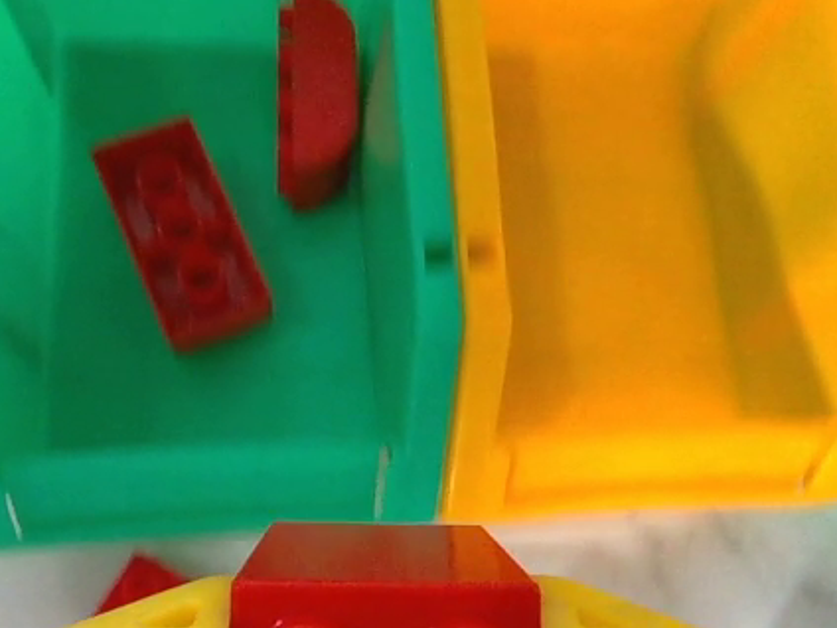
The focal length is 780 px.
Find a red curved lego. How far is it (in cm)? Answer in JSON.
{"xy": [320, 95], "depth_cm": 22.6}
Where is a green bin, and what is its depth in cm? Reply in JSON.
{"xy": [74, 28], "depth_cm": 25.2}
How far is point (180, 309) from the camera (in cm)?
22.3
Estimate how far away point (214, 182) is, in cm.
22.8
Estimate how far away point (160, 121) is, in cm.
25.5
